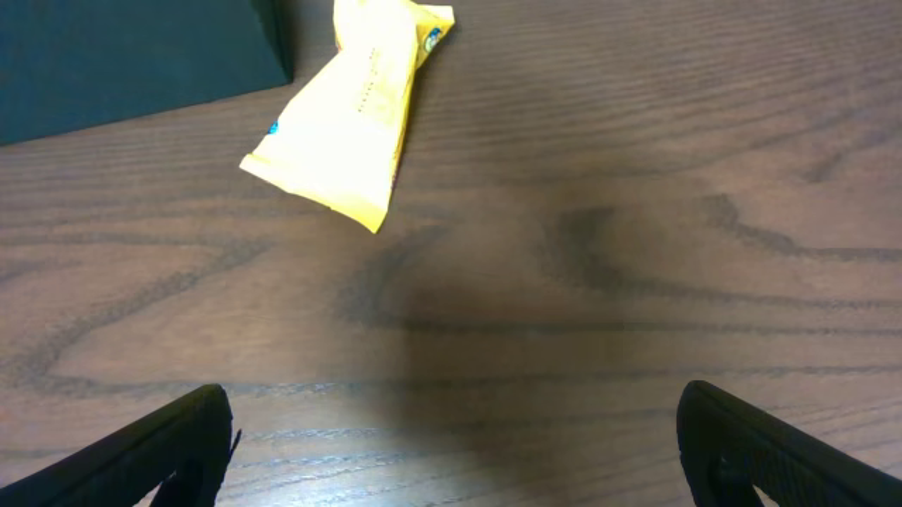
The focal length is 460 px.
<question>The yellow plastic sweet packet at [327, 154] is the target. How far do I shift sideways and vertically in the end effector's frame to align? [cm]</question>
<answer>left by 5.4cm, up by 2.6cm</answer>
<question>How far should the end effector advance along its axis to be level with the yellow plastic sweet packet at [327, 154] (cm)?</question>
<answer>13.1cm</answer>
